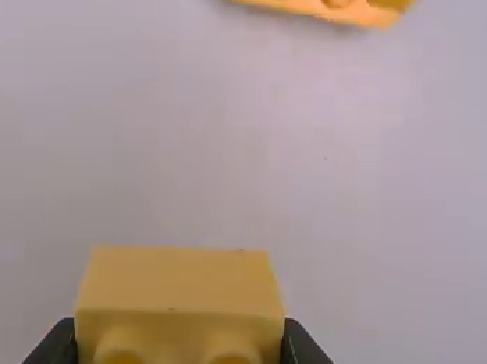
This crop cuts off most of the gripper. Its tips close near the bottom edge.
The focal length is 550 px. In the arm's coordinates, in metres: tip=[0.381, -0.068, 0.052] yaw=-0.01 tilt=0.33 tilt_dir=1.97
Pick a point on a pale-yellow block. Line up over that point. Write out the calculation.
Pale-yellow block: pixel (180, 282)
Where the gripper would land: (171, 350)
Error right in the image: about 0.002 m
Error up in the image: about 0.014 m
Image right, in the arm's axes = (cos(yaw), sin(yaw)) = (cos(-0.01), sin(-0.01)) = (1.000, -0.010)
Image up, in the arm's axes = (-sin(yaw), cos(yaw)) = (0.010, 1.000)
Move = error right * image right + error up * image up = 0.002 * (1.000, -0.010) + 0.014 * (0.010, 1.000) = (0.002, 0.014) m
New position = tip + move = (0.381, -0.068) + (0.002, 0.014) = (0.383, -0.054) m
Length of the move = sqrt(0.002^2 + 0.014^2) = 0.014 m
Lined up before moving (within 0.02 m)? 0.014 < 0.02, so yes
